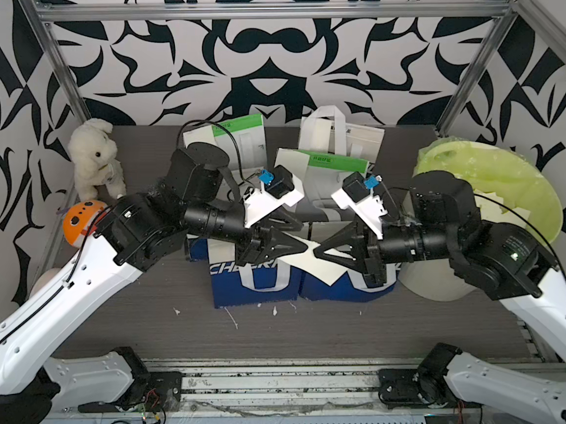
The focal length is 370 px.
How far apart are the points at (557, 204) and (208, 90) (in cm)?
91.0
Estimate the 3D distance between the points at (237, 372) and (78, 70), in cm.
93.0
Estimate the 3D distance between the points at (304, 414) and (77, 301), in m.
0.55
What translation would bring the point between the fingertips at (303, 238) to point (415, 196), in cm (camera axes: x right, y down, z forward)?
13.0, -7.1, -9.0
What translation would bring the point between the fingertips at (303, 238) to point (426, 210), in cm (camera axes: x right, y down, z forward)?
14.1, -5.4, -9.4
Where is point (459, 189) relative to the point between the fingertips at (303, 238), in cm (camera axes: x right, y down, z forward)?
16.8, -8.2, -12.0
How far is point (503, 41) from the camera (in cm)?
101.5
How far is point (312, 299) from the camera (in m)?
0.86
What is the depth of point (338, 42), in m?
1.06
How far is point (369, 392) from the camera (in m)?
0.77
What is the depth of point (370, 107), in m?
1.25
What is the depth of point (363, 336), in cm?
82.8
